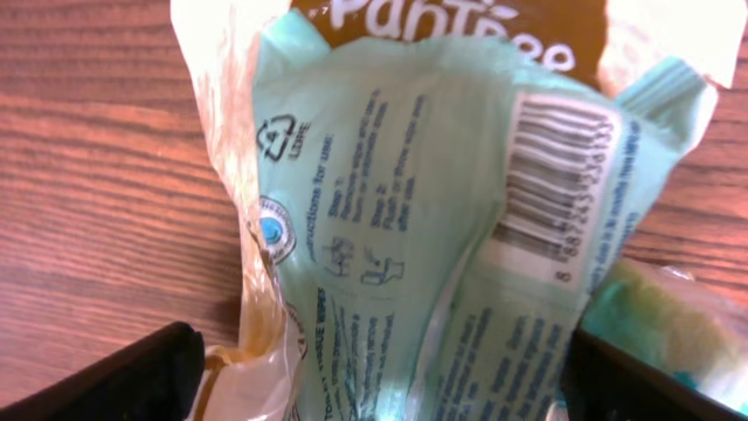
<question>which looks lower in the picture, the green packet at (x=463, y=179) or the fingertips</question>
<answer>the fingertips</answer>
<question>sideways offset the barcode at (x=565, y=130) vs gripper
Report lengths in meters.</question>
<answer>right: 0.043 m</answer>
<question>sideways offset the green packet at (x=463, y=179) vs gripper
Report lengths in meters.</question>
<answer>right: 0.021 m</answer>
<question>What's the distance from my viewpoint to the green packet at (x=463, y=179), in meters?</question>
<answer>0.085 m</answer>
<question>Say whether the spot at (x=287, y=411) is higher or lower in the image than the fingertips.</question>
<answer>lower</answer>
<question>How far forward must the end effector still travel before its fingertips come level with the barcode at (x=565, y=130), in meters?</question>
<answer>0.013 m</answer>
